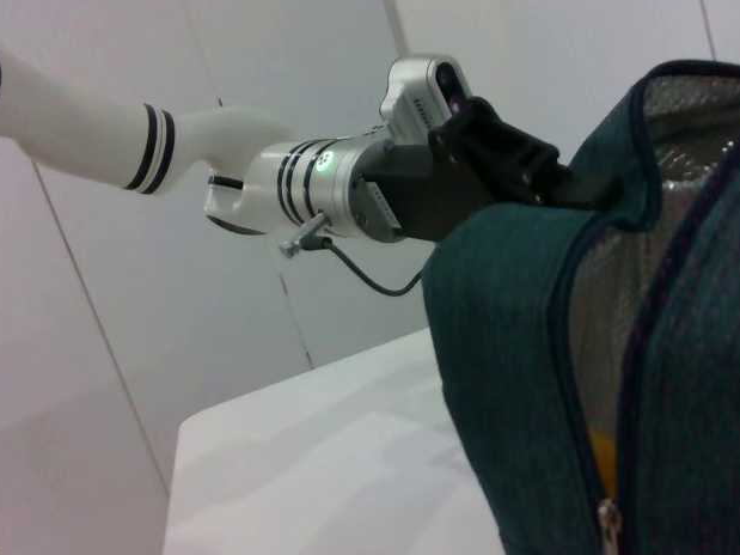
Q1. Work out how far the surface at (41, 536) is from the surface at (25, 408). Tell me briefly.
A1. About 0.27m, straight-line.

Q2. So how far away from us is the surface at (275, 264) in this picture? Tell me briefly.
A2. Maybe 1.43m.

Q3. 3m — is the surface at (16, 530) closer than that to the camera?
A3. Yes

